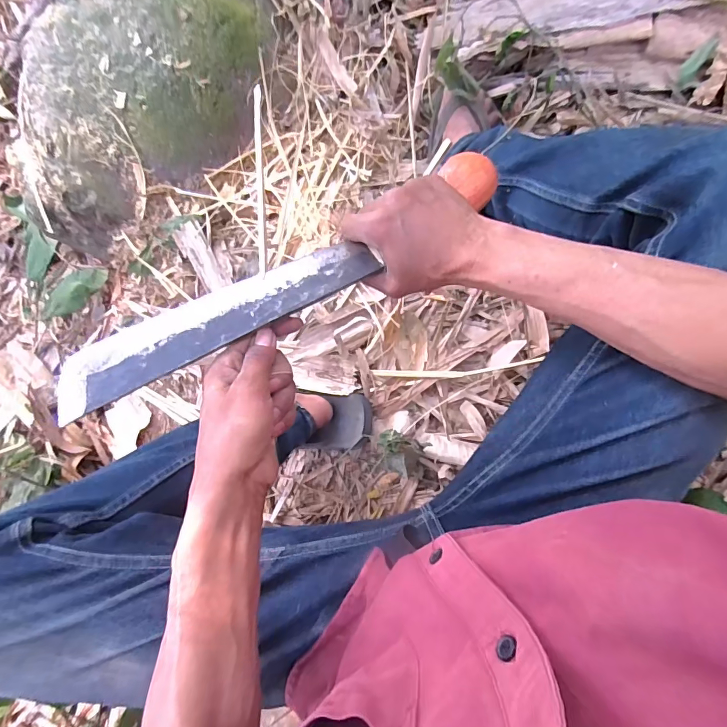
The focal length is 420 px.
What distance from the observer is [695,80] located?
556mm

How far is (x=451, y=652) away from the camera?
22.6 cm

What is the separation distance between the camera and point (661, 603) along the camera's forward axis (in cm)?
16.0

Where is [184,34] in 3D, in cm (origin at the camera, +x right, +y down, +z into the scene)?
(-27.2, -50.0, 64.2)

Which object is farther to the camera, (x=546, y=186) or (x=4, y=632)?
(x=546, y=186)

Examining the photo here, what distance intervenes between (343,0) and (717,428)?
0.85 metres

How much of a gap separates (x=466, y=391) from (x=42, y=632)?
504 millimetres

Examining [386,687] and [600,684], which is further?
[386,687]

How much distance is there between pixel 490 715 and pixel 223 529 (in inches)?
6.69

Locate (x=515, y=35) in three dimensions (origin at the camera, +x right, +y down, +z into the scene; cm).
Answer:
(21.1, -45.4, 58.4)

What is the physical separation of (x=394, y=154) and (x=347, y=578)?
59.8cm

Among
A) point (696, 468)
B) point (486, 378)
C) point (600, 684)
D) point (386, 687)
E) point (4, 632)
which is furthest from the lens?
point (486, 378)

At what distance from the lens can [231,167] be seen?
71.4cm

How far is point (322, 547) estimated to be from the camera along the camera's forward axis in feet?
1.21

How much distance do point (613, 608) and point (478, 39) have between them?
0.75 m

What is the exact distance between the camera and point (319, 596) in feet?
1.13

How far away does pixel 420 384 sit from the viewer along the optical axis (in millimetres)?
618

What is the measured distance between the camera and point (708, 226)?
0.980ft

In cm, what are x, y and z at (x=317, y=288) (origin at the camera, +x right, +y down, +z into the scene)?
(-3.5, -5.8, 32.5)

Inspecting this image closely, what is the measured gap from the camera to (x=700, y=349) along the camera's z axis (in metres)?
0.24

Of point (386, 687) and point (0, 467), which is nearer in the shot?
point (386, 687)

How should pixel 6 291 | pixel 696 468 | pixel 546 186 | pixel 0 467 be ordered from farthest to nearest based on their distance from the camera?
1. pixel 6 291
2. pixel 0 467
3. pixel 546 186
4. pixel 696 468

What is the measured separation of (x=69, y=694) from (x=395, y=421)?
431 millimetres
